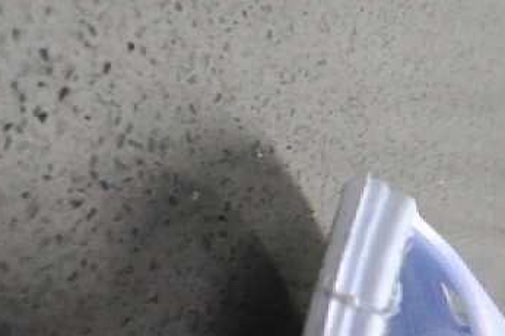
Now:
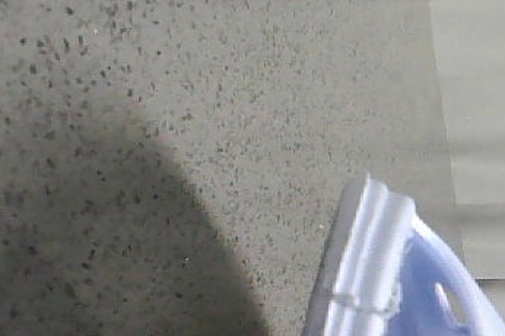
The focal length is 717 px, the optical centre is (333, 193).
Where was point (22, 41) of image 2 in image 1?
out of view
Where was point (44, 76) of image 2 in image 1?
[186, 14]
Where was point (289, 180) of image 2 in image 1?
[414, 133]
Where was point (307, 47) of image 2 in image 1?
out of view
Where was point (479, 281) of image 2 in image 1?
out of view
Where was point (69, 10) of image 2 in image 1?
out of view
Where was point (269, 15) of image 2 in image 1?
out of view
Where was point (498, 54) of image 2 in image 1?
out of view
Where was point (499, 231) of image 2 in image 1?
out of view
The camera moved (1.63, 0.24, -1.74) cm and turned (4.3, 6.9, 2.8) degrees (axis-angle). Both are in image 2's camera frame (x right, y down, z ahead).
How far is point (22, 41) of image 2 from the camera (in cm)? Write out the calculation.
Same point in image 1: out of view, so can't triangulate
Depth ≈ 17.0 cm
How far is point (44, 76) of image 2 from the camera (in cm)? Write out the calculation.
Same point in image 1: (186, 14)
Lens distortion: small
Without the rotation = (186, 14) rotated by (-4.3, -6.9, -2.8) degrees = (89, 75)
Shift in x = 89 − 44 = 45 px
Pixels from centre = 89 − 333 = -244 px
Depth = (focal length × move right − pixels from centre × move ahead) ÷ shift = (717 × 1.63 − (-244) × (-1.74)) ÷ 45 = (1168.71 − 424.56) ÷ 45 = 744.15 ÷ 45 = 16.5 cm
